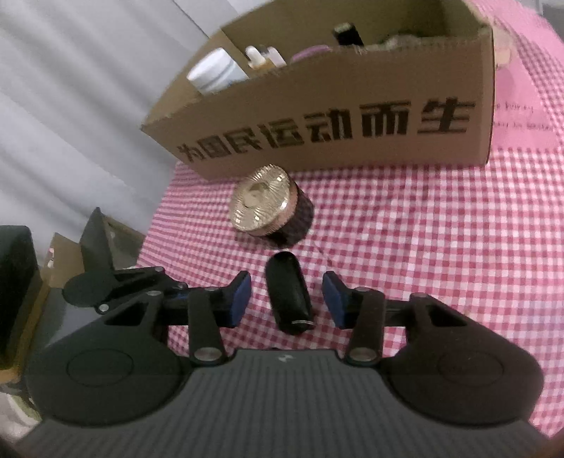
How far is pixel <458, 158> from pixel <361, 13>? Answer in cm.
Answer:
24.4 centimetres
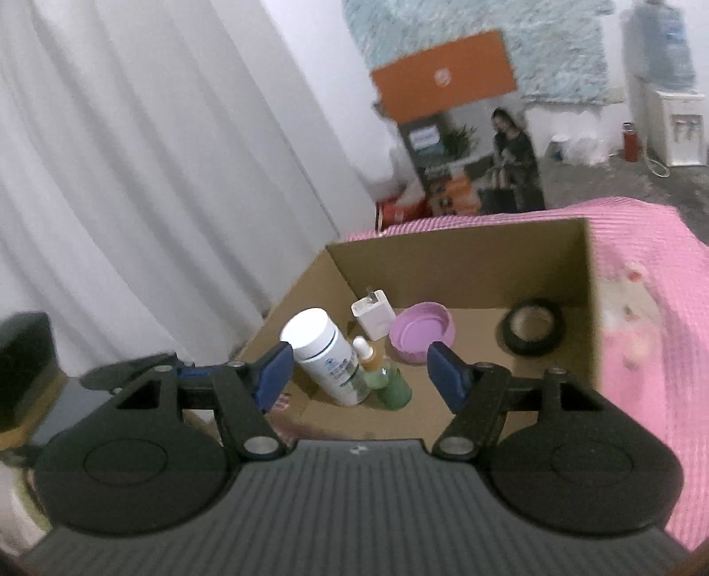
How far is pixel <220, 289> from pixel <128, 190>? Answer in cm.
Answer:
55.1 centimetres
